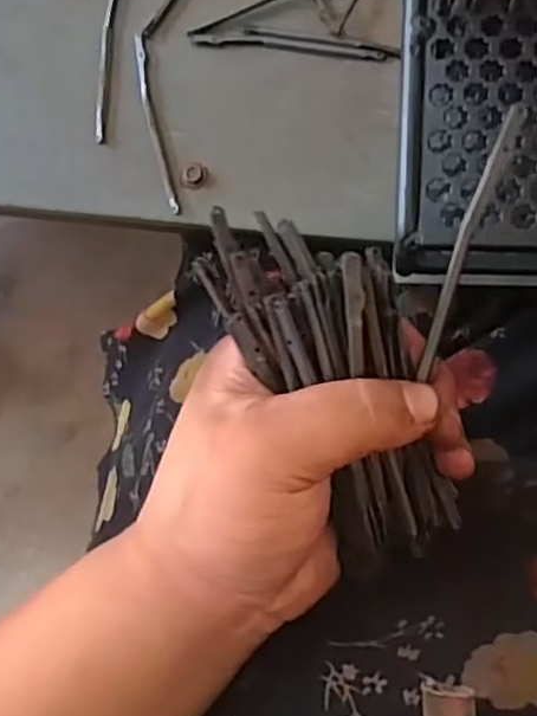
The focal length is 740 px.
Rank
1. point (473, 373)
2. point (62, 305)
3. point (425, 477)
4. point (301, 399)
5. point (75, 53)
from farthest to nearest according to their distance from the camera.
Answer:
point (62, 305), point (75, 53), point (473, 373), point (425, 477), point (301, 399)

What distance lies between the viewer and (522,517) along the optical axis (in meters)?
0.282

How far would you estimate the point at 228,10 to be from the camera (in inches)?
14.65

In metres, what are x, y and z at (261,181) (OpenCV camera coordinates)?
(-0.003, -0.086, 0.361)

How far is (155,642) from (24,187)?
246 mm

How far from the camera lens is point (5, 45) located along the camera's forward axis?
39.3cm

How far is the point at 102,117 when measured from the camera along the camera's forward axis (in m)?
0.380

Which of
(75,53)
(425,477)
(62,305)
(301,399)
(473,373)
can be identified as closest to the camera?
(301,399)

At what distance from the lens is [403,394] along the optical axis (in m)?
0.222

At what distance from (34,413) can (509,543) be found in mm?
753

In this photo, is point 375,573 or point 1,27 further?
point 1,27

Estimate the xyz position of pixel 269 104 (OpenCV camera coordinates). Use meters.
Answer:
(0.000, -0.125, 0.362)

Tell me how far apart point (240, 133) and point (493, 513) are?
214mm

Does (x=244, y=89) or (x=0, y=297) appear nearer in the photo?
(x=244, y=89)

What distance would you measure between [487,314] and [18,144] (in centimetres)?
25.5

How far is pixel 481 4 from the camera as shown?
26.2 cm

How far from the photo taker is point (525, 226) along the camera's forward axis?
251mm

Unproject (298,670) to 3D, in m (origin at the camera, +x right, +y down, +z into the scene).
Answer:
(0.010, 0.106, 0.256)

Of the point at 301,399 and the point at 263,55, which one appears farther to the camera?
the point at 263,55

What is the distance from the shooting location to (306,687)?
0.822 ft

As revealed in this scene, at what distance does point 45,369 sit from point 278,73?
2.118 ft

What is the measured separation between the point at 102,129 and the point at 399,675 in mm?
288

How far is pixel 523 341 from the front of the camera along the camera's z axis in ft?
1.151
